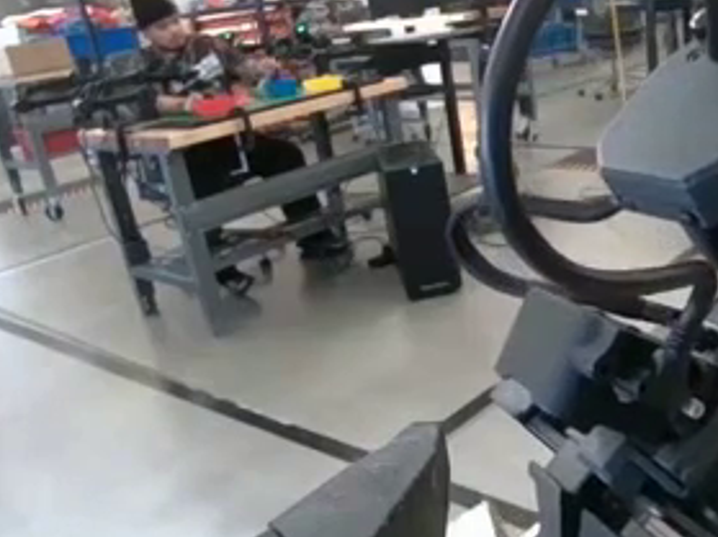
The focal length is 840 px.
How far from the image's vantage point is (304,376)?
10.417ft

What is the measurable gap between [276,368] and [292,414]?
40.7 cm

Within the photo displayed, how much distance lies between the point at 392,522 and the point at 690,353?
0.622 feet

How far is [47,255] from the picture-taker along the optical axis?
5.48 meters

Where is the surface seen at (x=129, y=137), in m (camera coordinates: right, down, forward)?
(-0.872, -0.509, 3.551)

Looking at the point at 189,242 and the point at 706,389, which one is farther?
the point at 189,242

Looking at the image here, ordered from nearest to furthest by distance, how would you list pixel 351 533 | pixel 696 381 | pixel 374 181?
pixel 351 533, pixel 696 381, pixel 374 181

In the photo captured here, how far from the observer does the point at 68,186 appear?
660.4 cm

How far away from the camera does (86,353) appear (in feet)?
12.63

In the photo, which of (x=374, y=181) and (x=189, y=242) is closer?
(x=189, y=242)

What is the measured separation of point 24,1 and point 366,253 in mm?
3497

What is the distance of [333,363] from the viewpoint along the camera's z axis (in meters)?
3.22

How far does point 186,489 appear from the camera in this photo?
259.6cm

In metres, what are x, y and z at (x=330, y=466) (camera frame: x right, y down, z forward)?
(-0.078, 0.592, 2.524)

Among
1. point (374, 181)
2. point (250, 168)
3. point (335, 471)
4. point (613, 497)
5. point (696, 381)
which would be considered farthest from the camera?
point (374, 181)

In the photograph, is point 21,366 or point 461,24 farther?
point 461,24

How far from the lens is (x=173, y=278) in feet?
12.67

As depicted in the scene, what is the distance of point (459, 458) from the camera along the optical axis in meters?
2.38

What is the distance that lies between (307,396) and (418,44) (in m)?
2.00

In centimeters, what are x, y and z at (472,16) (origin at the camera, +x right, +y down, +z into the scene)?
(64.0, -140.2, 469.7)

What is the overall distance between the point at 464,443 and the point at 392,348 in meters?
0.83

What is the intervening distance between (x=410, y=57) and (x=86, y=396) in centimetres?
214.6

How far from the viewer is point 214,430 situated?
2904 millimetres
